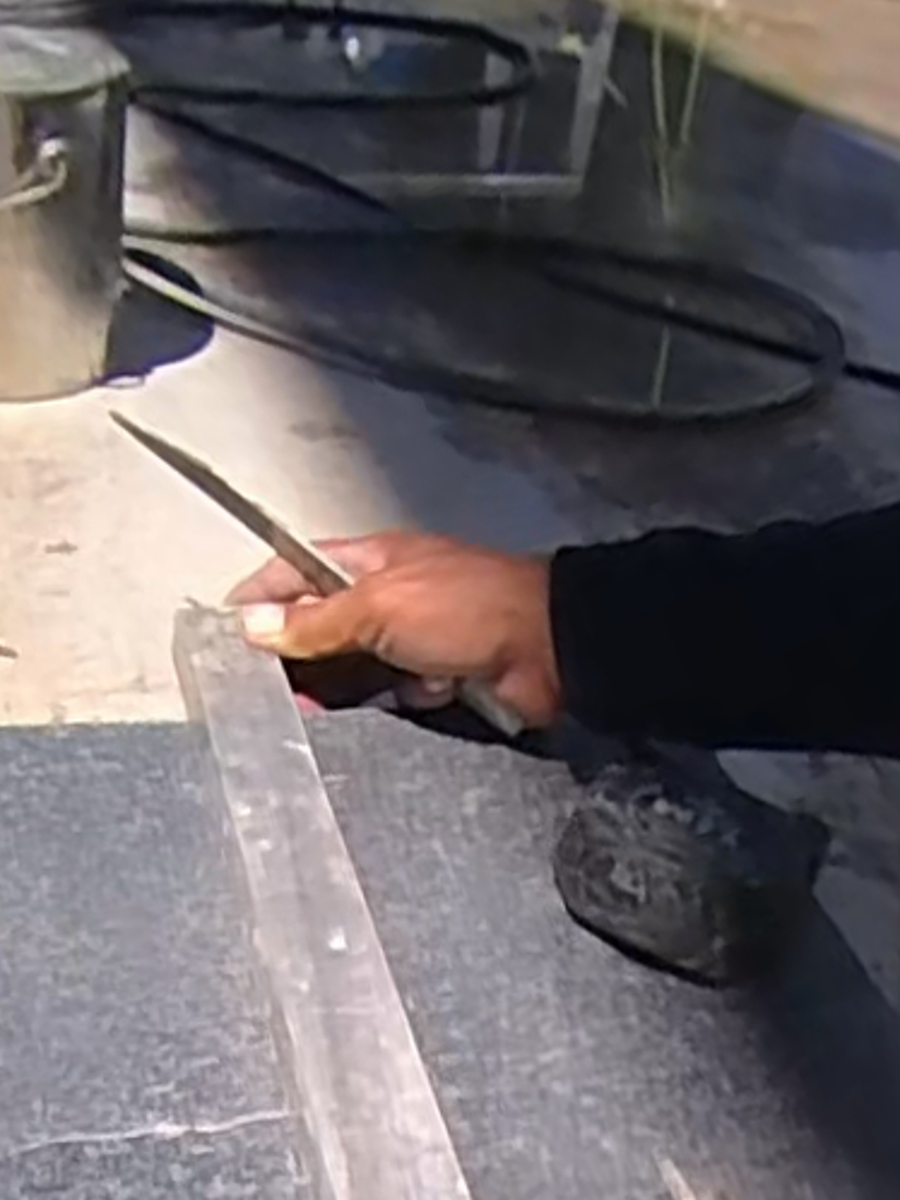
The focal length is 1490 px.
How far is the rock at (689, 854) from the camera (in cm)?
53.2
